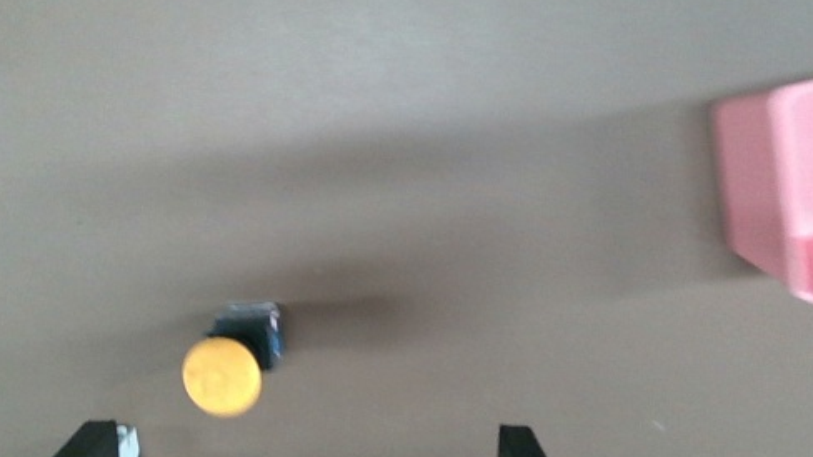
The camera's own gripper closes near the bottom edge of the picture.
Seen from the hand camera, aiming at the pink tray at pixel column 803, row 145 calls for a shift up.
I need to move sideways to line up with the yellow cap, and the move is 5 centimeters to the left.
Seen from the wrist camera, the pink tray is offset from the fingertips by 28 centimeters to the right.
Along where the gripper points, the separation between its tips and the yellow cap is 15 centimeters.
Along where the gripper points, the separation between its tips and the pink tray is 22 centimeters.
